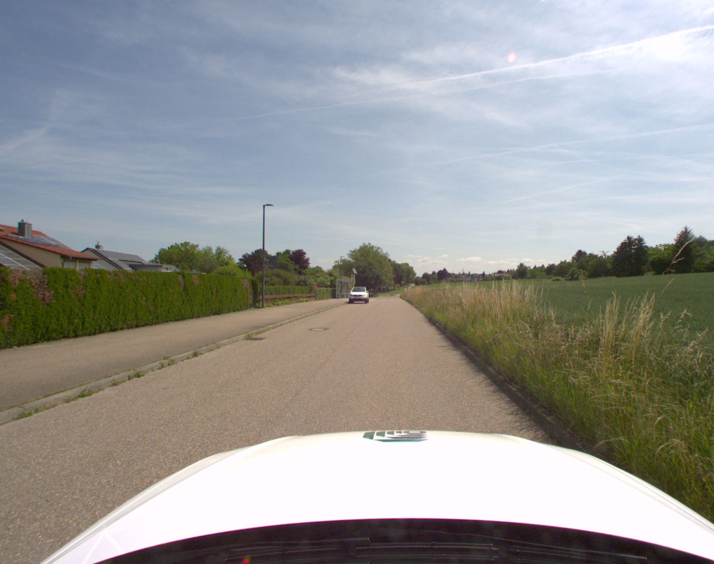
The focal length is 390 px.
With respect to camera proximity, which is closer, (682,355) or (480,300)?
(682,355)

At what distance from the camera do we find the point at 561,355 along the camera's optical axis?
4.07 meters

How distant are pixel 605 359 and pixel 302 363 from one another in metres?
5.68

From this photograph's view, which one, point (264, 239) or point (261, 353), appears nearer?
point (261, 353)

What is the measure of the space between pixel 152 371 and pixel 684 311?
10.4 metres

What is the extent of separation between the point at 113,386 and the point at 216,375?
4.82 ft

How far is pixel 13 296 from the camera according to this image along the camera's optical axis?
29.0 ft

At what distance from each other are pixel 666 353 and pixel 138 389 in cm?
689

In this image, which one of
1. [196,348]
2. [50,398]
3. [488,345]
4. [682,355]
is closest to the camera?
[682,355]

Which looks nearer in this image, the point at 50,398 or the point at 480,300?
the point at 50,398

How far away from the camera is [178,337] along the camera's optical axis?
439 inches

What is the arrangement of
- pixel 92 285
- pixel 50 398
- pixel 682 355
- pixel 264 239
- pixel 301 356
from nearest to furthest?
1. pixel 682 355
2. pixel 50 398
3. pixel 301 356
4. pixel 92 285
5. pixel 264 239

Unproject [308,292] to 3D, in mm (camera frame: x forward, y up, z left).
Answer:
(37626, -1039, 4494)

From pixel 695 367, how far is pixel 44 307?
470 inches

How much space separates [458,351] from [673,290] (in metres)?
10.5

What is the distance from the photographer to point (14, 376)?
6.52 m

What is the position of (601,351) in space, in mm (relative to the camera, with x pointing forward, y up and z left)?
(3696, -688, -2476)

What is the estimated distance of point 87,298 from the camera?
10.7 metres

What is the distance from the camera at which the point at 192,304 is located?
15802mm

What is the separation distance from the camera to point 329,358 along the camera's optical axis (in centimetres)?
829

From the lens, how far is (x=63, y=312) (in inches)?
393

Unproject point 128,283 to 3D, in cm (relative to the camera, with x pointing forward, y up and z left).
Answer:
(1243, -4, 690)

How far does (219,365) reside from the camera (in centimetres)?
799
